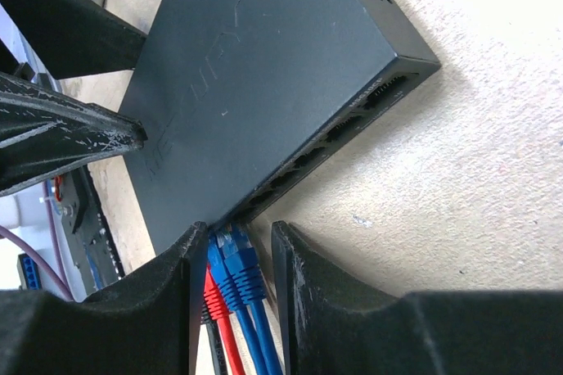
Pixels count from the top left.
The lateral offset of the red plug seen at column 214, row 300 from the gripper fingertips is 0.5 inches left.
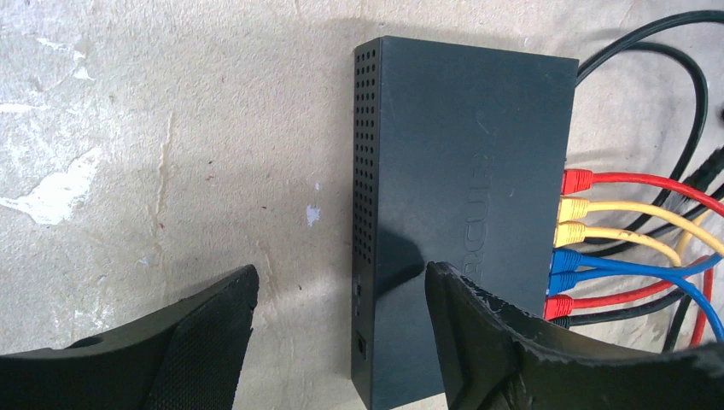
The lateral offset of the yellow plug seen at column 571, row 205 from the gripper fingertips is 4.7 inches right.
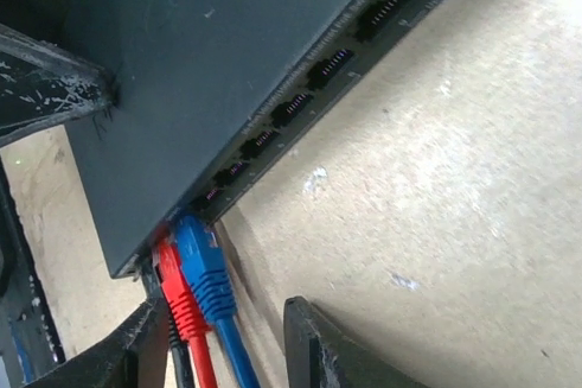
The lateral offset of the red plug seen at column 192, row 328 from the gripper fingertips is 0.4 inches left.
